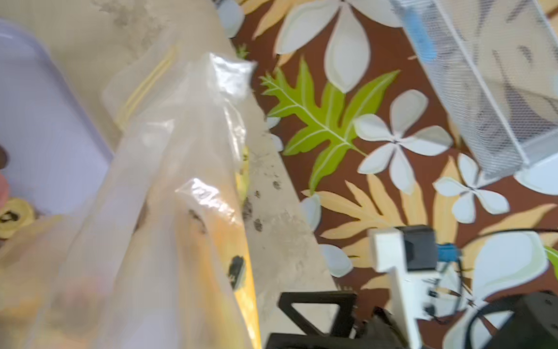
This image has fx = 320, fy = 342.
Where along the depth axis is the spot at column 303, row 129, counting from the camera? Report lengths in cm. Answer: 64.0 centimetres
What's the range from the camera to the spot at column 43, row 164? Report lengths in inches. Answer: 10.6 inches
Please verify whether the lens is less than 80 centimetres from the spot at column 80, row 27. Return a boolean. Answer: true
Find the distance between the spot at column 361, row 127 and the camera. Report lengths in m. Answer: 0.585 metres
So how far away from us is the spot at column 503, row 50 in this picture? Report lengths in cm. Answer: 47.6 centimetres
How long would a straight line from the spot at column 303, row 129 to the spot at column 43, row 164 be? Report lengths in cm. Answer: 45.4 centimetres
